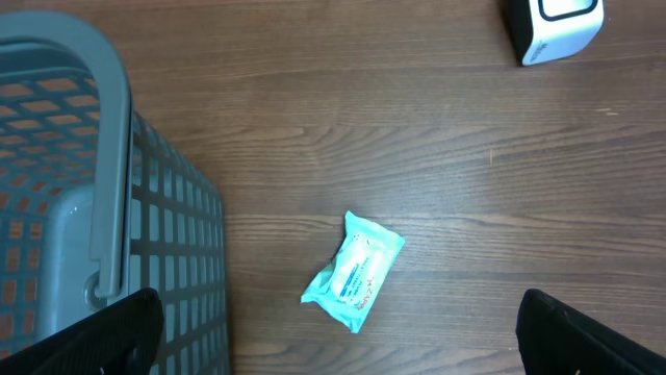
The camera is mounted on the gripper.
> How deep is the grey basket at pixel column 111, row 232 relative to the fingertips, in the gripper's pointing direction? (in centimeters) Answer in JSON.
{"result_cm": 7.0}
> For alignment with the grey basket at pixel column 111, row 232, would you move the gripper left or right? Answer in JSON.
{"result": "left"}
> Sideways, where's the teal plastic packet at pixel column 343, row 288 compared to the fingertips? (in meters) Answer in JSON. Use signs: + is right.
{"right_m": 0.011}
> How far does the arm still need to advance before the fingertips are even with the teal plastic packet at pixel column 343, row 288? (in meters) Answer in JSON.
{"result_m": 0.235}
